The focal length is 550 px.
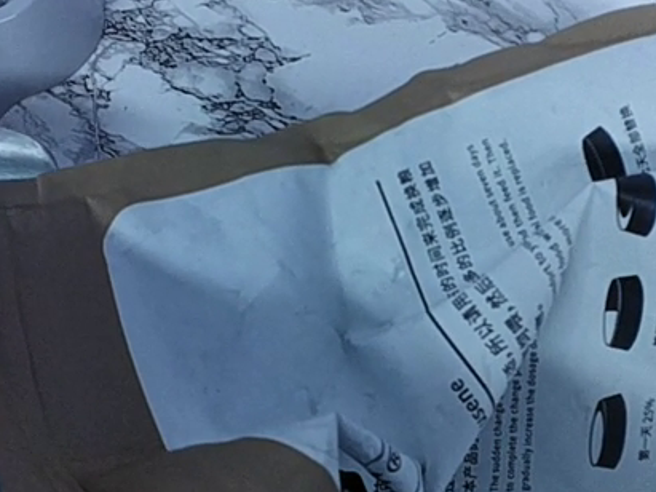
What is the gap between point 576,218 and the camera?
6.44 inches

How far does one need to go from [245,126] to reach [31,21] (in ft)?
0.422

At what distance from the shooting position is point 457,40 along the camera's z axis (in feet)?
0.915

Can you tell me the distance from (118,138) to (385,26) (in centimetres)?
15.4

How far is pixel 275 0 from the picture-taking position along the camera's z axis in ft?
0.945

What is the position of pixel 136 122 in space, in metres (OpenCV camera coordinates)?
(-0.099, -0.063, 0.269)

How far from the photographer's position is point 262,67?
276 mm

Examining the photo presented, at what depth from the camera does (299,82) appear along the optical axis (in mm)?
273

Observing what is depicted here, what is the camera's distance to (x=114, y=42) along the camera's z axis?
284mm

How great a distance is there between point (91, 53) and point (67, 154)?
64 millimetres

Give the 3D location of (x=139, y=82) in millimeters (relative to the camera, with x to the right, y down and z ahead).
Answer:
(-101, -87, 275)

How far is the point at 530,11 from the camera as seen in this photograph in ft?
0.934

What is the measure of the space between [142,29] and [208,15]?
39 mm

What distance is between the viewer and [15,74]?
0.258 meters

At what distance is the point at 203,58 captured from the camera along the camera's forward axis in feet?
0.913

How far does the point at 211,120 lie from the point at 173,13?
78 mm

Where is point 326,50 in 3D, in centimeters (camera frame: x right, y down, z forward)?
(-0.1, -10.3, 27.8)
